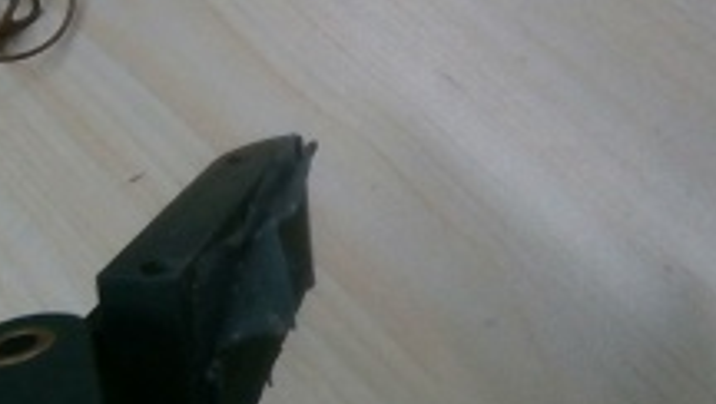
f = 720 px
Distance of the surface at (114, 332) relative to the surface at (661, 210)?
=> 9.6 centimeters
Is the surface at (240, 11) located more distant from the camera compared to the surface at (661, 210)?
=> Yes
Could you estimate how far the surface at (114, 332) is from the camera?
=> 7.0 centimeters
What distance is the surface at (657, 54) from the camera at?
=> 13.5 centimeters
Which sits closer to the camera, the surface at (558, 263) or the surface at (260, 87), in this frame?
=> The surface at (558, 263)
